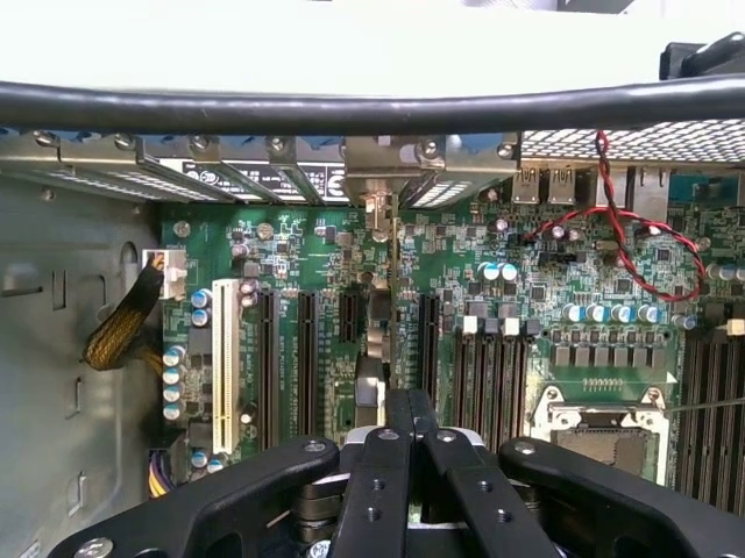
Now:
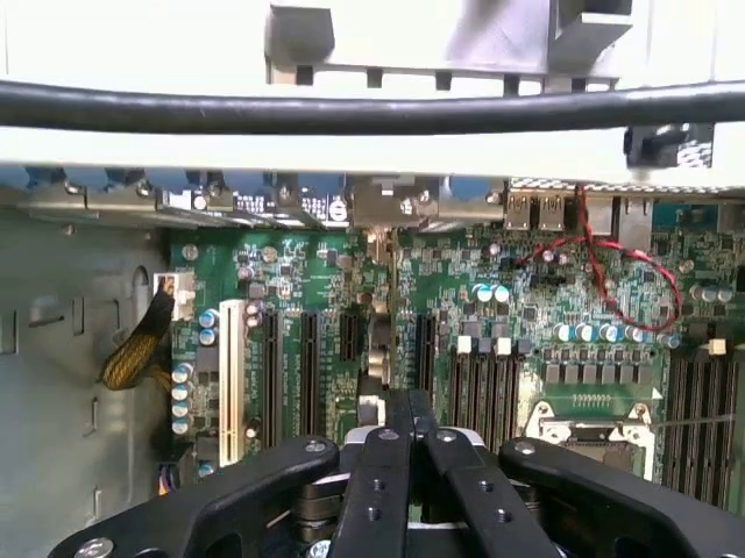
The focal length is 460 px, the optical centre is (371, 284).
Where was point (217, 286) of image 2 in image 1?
[210, 265]
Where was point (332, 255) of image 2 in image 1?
[330, 232]
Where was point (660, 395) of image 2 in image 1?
[675, 379]
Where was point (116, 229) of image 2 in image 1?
[102, 200]
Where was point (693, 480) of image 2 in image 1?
[709, 469]
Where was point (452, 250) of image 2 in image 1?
[456, 227]
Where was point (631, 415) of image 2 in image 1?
[644, 400]
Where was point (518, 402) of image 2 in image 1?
[526, 387]
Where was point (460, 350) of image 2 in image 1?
[465, 331]
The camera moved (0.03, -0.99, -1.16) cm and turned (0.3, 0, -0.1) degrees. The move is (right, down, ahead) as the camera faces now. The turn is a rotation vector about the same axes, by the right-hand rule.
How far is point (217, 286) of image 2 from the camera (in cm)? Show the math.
In image 1: (210, 265)
Lens distortion: small
Corrected for the turn = (210, 265) rotated by (-0.3, 0, 0.1) degrees = (210, 267)
Shift in y = 267 - 286 = -19 px
Pixels from centre = 267 - 284 = -17 px
Depth = (focal length · move down - pixels from centre · move ahead) / shift = (460 · (-0.99) - (-17) · (-1.16)) / (-19) = (-455.4 - 19.72) / (-19) = -475.12 / (-19) = 25.0 cm
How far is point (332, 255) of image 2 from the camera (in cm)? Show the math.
In image 1: (330, 232)
Lens distortion: small
Corrected for the turn = (330, 232) rotated by (-0.3, 0, 0.1) degrees = (330, 234)
Shift in y = 234 - 255 = -21 px
Pixels from centre = 234 - 284 = -50 px
Depth = (focal length · move down - pixels from centre · move ahead) / shift = (460 · (-0.99) - (-50) · (-1.16)) / (-21) = (-455.4 - 58) / (-21) = -513.4 / (-21) = 24.4 cm
